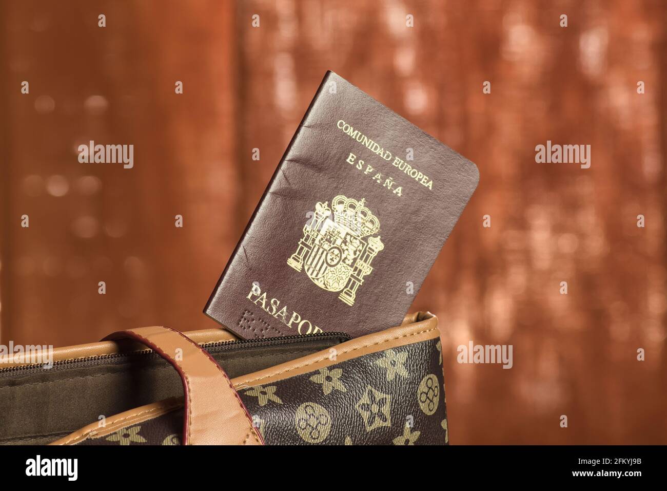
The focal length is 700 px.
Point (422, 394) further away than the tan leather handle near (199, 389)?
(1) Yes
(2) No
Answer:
(1)
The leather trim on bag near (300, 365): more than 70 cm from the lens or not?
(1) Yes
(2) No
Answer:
(2)
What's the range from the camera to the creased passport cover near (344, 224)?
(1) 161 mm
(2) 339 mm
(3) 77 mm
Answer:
(2)
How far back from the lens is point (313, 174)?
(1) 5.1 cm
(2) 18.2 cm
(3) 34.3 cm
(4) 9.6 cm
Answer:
(3)
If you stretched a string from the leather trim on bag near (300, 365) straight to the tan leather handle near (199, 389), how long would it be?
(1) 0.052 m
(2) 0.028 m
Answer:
(1)
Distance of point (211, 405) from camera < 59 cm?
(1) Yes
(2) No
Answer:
(1)
